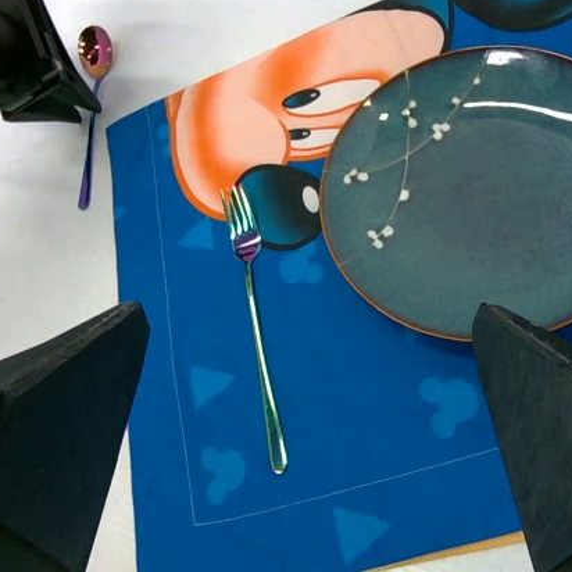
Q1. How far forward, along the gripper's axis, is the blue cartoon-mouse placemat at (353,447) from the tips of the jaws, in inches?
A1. approx. 1.6 in

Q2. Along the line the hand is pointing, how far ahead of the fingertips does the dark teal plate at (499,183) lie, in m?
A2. approx. 0.185 m

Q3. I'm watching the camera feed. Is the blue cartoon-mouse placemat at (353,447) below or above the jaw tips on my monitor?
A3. below

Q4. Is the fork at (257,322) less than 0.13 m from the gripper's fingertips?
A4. no

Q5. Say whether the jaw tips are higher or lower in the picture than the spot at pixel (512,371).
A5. higher

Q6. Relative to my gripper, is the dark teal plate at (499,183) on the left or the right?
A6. right

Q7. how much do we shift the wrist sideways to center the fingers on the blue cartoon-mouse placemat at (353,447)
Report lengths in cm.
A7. right: 2.9 cm

